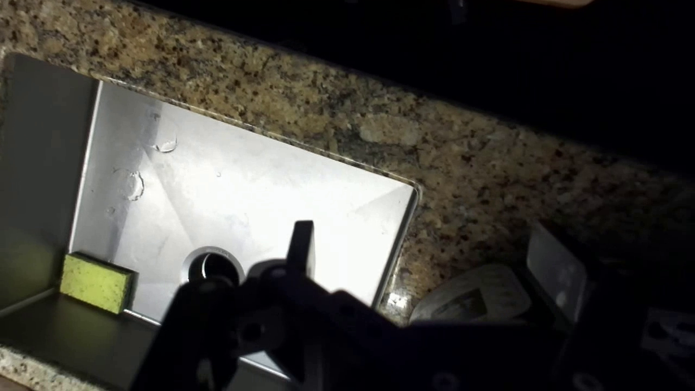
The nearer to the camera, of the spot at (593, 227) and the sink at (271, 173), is the spot at (593, 227).
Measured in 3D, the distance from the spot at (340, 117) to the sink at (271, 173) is 8.9 in.
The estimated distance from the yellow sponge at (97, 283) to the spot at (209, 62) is 18.4 in.
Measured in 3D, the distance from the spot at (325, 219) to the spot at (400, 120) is 9.6 in.
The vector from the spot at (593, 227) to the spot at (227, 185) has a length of 19.3 in.
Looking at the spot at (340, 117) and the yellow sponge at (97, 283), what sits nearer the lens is the spot at (340, 117).
